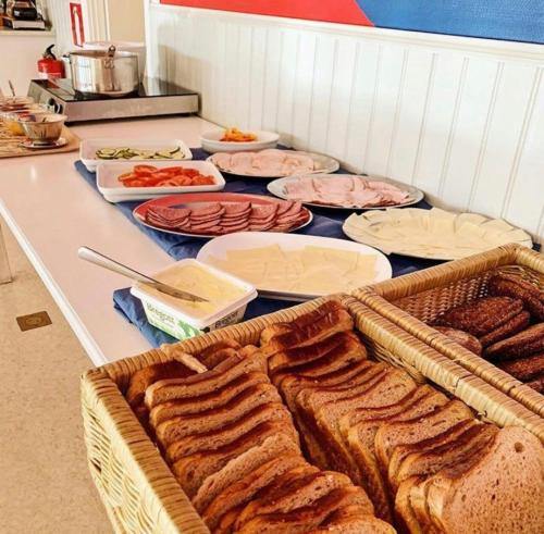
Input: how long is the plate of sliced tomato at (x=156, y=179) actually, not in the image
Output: 0.23 metres
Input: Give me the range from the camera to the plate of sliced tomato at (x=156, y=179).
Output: 1.60 metres
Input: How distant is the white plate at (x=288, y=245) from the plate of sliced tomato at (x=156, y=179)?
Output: 0.37 metres
